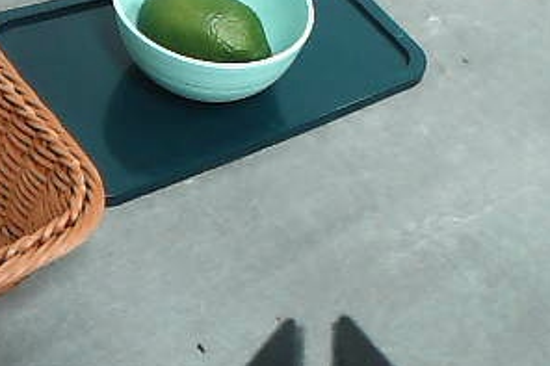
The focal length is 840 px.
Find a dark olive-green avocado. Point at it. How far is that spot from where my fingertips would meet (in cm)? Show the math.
Where the fingertips would meet: at (325, 342), depth ≈ 12.3 cm
Dark olive-green avocado: at (205, 23), depth ≈ 50.3 cm
Ahead = object depth - fingertip depth = 50.3 - 12.3 = 38.0 cm
Right of the fingertips ≈ -6.9 cm
Down from the fingertips ≈ -10.0 cm
Distance = sqrt(ahead^2 + right^2 + down^2) = sqrt(38.0^2 + (-6.9)^2 + (-10.0)^2) = 39.9 cm
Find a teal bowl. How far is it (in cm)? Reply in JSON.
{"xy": [268, 56], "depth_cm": 52.3}
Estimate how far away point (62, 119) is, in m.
0.49
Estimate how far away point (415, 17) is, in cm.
63.5
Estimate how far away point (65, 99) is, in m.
0.50
